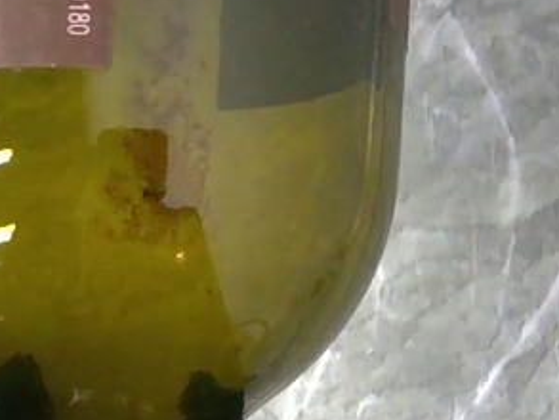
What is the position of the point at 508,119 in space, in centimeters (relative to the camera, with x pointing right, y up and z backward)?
(6.5, 2.6, -26.0)

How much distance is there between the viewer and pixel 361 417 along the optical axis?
26.2 cm

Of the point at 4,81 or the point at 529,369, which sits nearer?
the point at 4,81

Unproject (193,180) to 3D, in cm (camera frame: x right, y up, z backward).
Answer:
(-0.9, 0.3, -8.2)

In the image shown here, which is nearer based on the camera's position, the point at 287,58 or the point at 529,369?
the point at 287,58

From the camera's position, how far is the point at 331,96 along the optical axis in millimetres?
88

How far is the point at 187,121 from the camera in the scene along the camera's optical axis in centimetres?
8.1

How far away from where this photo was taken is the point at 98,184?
0.262ft

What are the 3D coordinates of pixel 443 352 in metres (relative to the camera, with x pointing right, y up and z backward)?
(0.049, -0.044, -0.259)

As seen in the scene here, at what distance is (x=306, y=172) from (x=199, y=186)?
0.012 metres

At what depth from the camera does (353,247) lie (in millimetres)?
96

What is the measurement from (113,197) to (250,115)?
16mm

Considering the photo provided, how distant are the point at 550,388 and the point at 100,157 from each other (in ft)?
0.678

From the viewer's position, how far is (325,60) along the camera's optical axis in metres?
0.087

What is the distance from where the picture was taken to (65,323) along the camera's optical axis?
0.083 m

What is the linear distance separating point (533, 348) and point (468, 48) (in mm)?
90

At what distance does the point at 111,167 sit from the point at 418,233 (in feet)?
0.628

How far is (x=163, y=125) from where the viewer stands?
0.264 ft

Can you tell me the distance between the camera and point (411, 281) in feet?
0.859

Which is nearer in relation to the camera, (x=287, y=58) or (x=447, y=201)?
(x=287, y=58)

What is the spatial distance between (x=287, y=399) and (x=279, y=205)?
19.1 centimetres
